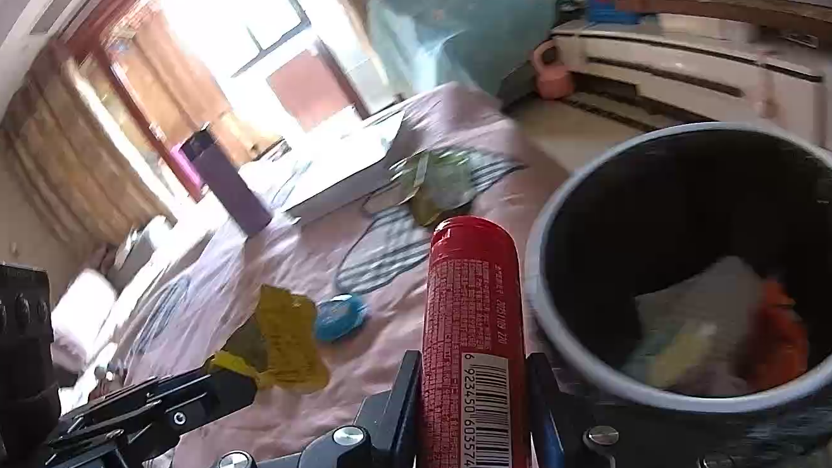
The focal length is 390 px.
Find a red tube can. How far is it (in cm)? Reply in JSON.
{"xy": [473, 353], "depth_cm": 10.1}
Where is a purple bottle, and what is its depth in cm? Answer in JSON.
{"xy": [223, 182], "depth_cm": 51.2}
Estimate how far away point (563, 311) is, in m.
0.189
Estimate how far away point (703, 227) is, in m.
0.257
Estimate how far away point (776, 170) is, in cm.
19.3
